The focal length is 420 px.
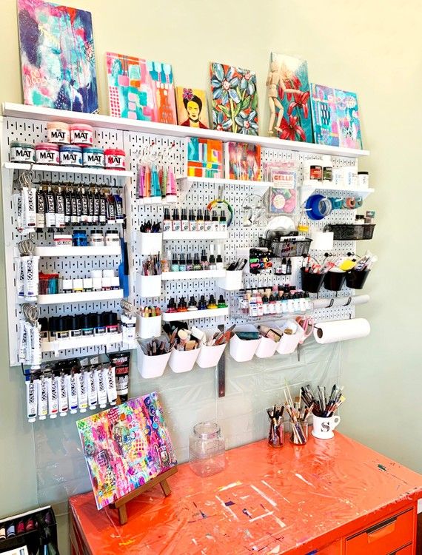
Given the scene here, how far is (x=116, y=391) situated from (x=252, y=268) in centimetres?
69

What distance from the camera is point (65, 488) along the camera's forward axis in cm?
146

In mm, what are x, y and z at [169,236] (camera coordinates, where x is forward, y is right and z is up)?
(1471, -146, 144)

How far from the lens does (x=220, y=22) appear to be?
1640 millimetres

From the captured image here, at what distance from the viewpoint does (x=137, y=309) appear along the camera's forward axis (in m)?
1.49

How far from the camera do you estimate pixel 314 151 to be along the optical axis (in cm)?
184

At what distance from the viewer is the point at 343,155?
1939 mm

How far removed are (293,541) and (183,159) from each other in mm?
1302

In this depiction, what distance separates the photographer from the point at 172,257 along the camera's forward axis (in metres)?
1.57

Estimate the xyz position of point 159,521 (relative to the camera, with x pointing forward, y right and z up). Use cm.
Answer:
(131, -16, -76)

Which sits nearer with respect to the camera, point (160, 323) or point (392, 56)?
point (160, 323)

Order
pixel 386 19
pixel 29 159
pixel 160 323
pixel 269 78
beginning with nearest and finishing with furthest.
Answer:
pixel 29 159 → pixel 160 323 → pixel 269 78 → pixel 386 19

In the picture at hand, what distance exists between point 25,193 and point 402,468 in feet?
5.43

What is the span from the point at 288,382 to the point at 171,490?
2.39 ft

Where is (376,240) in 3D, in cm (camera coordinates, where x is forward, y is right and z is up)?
(216, 85, 19)

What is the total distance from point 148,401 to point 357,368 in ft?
3.88

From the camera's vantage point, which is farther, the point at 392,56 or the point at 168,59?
the point at 392,56

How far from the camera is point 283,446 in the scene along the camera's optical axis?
179cm

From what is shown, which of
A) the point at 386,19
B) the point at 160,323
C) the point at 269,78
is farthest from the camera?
the point at 386,19

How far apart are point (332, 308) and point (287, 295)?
354mm

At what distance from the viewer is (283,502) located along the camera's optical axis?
139cm

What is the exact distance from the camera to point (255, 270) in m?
1.67

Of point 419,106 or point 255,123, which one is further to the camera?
point 419,106
